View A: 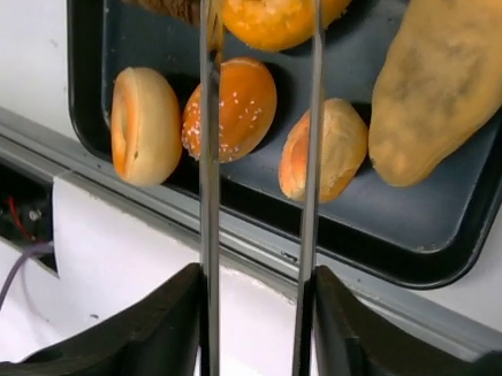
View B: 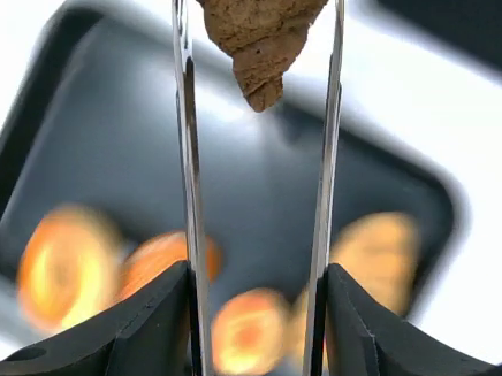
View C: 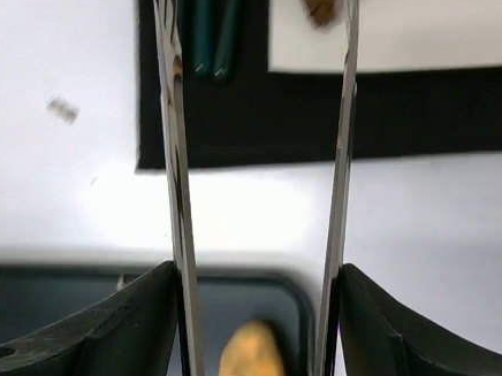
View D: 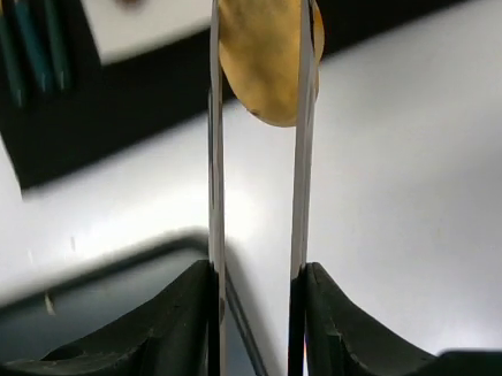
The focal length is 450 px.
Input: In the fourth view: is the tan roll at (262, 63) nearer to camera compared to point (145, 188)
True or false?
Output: True
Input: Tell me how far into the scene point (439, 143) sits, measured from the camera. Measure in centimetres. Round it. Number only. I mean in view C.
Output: 32
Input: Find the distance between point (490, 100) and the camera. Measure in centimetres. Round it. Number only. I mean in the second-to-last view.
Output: 31
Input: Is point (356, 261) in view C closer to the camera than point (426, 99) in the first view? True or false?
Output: False
